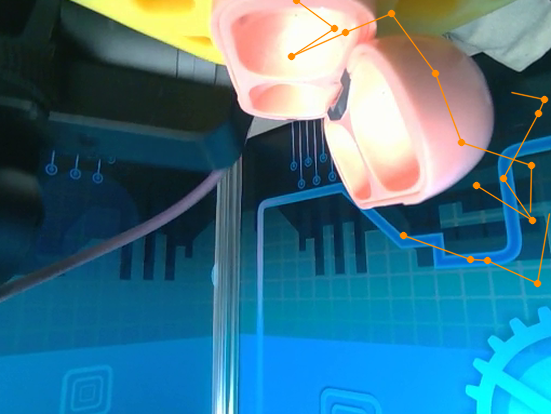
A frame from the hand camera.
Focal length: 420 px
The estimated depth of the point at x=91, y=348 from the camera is 27in.
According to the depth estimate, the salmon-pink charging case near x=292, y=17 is 2in from the camera.
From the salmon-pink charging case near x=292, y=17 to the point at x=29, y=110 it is 4in.
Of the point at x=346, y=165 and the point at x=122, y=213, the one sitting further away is the point at x=122, y=213.
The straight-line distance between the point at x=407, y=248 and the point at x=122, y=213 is 19in.
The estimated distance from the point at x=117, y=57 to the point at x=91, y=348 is 27in.
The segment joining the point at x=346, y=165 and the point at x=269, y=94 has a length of 1in.
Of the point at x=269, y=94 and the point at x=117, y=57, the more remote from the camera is the point at x=117, y=57.
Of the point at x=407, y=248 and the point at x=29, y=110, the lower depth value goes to the point at x=29, y=110.
